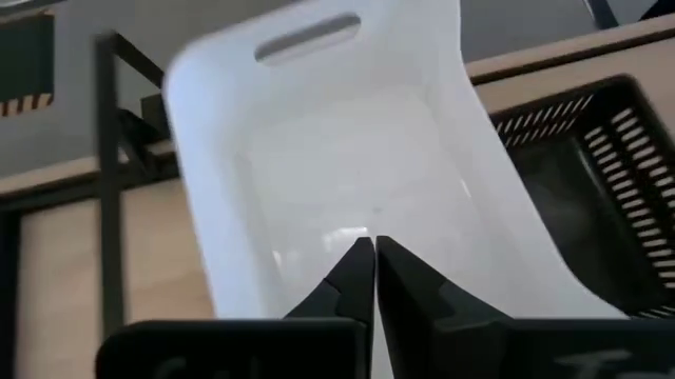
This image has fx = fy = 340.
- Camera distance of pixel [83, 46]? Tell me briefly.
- I'd estimate 148.4 cm.
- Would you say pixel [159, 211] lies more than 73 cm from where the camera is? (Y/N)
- N.
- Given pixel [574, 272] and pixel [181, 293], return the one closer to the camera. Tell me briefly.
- It looks like pixel [574, 272] is nearer.
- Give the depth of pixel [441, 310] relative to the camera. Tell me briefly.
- Roughly 6.1 cm from the viewpoint.
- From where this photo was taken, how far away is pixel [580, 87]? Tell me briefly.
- 21.5 cm from the camera.
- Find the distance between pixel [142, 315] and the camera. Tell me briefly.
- About 30.0 cm from the camera.
